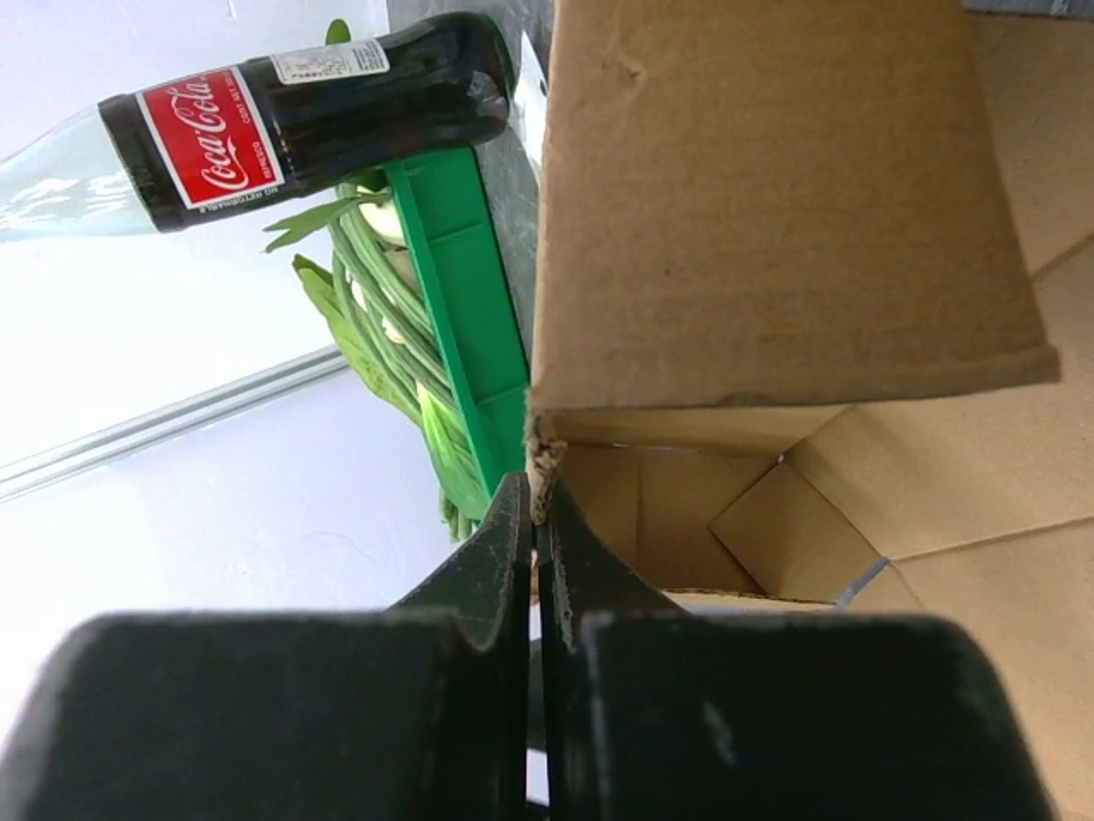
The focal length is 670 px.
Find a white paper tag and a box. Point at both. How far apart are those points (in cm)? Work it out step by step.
White paper tag: pixel (359, 59), depth ≈ 31.3 cm
Box: pixel (788, 346), depth ≈ 7.8 cm
Difference across the image ≈ 19.6 cm
Depth difference = 31.3 - 7.8 = 23.5 cm
Straight-line distance = sqrt(difference across the image^2 + depth difference^2) = sqrt(19.6^2 + 23.5^2) = 30.6 cm
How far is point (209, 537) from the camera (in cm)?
77.9
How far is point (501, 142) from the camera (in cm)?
38.6
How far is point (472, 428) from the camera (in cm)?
48.8
